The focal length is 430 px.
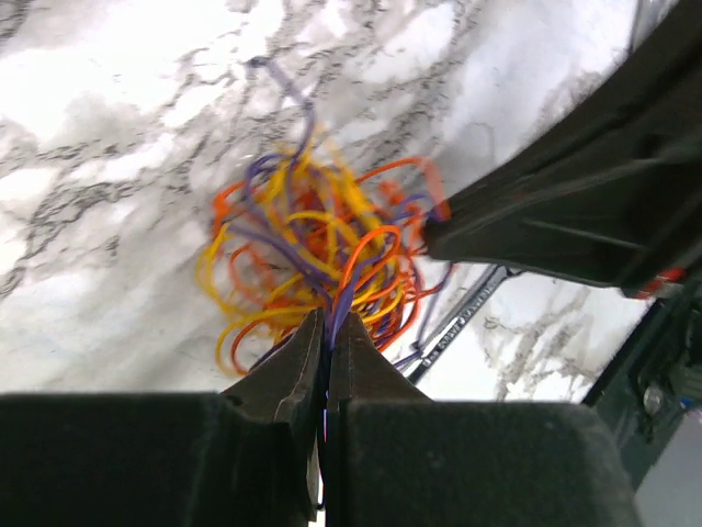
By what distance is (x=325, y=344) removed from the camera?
0.110 m

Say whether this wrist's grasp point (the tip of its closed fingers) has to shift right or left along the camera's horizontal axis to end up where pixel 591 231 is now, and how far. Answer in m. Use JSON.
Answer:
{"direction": "right", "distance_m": 0.096}

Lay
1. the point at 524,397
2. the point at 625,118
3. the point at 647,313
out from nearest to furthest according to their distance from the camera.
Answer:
the point at 625,118
the point at 524,397
the point at 647,313

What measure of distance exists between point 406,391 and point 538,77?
0.272m

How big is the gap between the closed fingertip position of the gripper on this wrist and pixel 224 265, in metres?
0.065

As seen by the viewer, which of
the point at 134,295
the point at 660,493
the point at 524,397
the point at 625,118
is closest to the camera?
the point at 625,118

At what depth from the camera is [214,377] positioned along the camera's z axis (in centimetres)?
18.8

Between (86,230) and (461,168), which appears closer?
(86,230)

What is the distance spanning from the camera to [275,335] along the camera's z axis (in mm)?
197

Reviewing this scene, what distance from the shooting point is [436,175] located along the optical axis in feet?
0.794

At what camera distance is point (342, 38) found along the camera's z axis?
0.205 meters

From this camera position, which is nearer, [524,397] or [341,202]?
[341,202]

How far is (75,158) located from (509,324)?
256mm

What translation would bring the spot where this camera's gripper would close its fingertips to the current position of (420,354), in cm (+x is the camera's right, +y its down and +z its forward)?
(4.4, 3.0, 9.7)

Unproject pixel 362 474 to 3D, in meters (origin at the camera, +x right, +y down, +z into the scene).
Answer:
(0.001, 0.014, 0.029)

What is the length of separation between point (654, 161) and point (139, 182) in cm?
18.1

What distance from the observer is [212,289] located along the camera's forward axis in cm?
18.4

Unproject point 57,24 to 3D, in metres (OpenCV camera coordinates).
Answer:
(-0.104, -0.085, 0.149)

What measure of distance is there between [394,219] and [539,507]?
200mm

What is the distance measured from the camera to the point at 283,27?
190 millimetres

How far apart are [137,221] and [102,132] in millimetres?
35

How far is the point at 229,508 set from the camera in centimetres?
3.9

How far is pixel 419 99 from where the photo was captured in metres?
0.231

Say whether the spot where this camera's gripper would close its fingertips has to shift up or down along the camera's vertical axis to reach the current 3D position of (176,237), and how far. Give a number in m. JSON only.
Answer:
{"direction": "up", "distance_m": 0.031}

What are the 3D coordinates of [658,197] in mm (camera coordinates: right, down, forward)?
(109, -26, 152)

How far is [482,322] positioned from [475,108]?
0.130 metres

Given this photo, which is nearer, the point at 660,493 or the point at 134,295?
the point at 134,295
